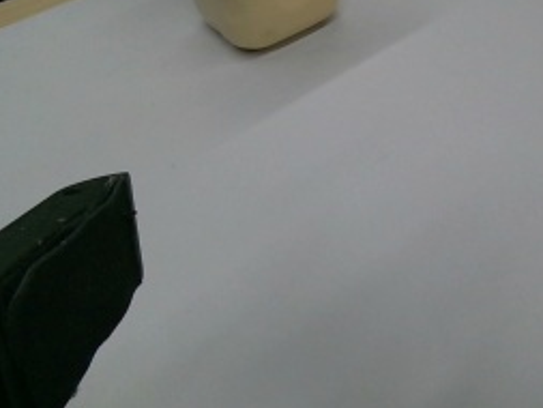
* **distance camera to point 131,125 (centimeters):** 28.1
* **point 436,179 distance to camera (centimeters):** 21.7
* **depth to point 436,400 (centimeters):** 16.0
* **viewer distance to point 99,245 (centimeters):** 8.4
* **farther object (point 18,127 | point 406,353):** point 18,127
